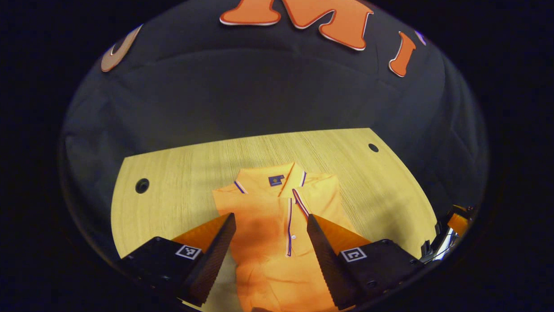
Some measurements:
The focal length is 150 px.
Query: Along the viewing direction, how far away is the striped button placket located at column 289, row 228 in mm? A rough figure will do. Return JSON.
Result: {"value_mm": 272}
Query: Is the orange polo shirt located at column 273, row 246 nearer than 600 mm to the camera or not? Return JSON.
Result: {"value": true}
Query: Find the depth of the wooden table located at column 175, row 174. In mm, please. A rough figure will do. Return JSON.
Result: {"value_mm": 333}
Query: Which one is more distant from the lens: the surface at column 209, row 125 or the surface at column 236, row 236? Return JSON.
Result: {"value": "surface at column 209, row 125"}
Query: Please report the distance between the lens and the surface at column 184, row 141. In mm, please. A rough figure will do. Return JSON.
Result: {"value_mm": 401}
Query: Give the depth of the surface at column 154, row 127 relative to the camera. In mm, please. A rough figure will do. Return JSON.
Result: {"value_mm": 313}
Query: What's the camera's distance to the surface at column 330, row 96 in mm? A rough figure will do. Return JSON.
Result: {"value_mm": 399}
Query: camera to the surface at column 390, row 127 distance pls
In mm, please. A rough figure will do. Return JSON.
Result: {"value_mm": 634}
